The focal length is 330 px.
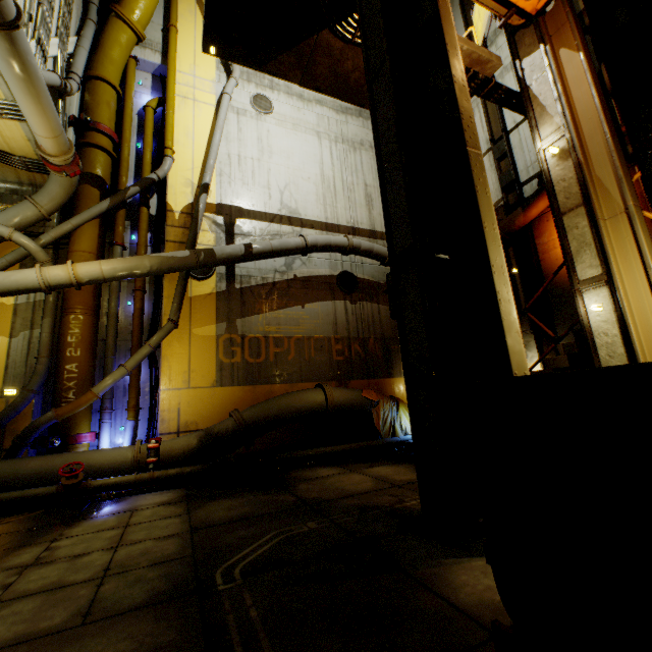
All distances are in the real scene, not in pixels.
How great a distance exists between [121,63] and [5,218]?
597cm

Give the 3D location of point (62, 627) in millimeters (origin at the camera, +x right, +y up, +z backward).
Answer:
(-1818, -2078, -2250)

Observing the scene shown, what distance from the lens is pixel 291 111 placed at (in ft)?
38.9

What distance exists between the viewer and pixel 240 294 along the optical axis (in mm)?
9469

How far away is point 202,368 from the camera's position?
8.57 meters

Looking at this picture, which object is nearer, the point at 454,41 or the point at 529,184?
the point at 454,41

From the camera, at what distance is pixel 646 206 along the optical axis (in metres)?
7.09

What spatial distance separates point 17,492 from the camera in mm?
5426

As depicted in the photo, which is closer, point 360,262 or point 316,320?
point 316,320

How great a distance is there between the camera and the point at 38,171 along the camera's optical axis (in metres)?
7.54

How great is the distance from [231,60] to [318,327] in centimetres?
673

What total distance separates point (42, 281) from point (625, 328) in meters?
10.7

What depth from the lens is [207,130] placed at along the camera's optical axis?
405 inches

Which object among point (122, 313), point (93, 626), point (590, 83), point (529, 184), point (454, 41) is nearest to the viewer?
point (93, 626)

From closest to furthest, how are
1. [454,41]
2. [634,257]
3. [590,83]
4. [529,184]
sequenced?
[454,41]
[634,257]
[590,83]
[529,184]

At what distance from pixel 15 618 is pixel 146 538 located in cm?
141

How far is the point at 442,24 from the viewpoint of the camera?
13.3 feet

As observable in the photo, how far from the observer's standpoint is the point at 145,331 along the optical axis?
28.3ft

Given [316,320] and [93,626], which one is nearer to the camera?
[93,626]

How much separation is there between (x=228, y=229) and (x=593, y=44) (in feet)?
34.3

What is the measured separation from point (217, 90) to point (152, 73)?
6.67 feet

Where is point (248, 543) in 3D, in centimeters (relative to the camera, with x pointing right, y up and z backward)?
(-81, -226, -339)

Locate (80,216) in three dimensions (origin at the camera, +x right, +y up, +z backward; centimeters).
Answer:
(-593, 265, -789)
